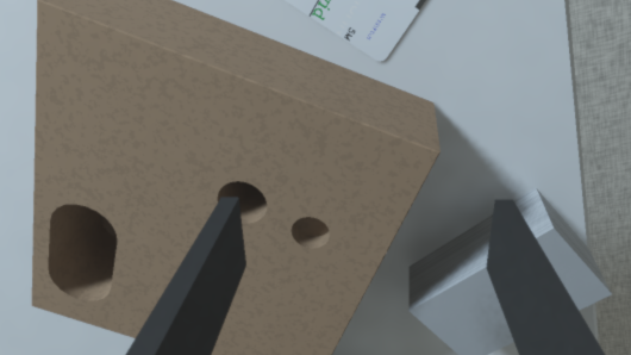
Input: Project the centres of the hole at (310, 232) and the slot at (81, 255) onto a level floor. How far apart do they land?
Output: 10.0 cm.
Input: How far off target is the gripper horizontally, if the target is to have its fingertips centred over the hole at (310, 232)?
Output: 4.5 cm.
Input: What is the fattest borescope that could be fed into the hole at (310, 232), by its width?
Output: 1.5 cm.
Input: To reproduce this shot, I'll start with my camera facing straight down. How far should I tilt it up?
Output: 32 degrees.
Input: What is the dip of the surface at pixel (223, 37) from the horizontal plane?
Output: 90 degrees.
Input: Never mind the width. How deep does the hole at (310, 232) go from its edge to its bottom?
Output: 0.7 cm.
